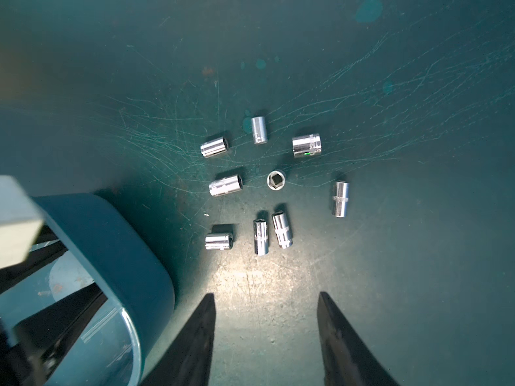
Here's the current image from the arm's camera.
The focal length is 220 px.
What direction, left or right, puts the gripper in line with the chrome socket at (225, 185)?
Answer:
With the gripper as reference, the chrome socket at (225, 185) sits to the left.
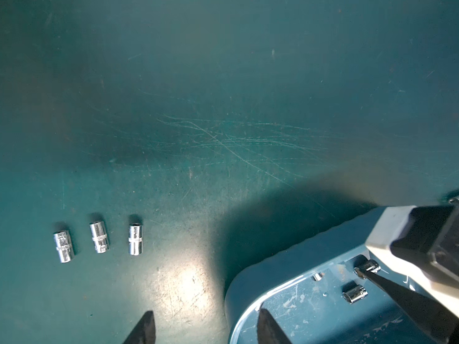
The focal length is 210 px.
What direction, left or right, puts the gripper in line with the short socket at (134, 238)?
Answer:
With the gripper as reference, the short socket at (134, 238) sits to the left.
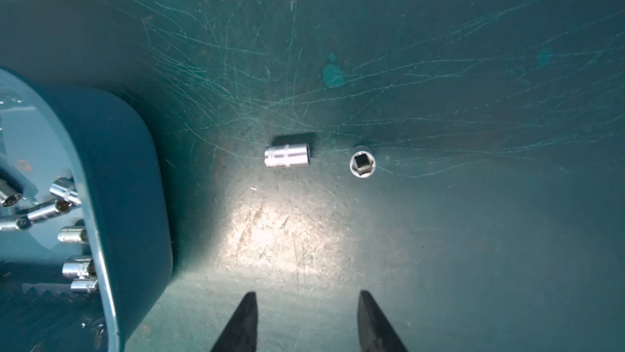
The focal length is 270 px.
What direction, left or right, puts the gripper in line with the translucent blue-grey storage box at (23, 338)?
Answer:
With the gripper as reference, the translucent blue-grey storage box at (23, 338) sits to the left.
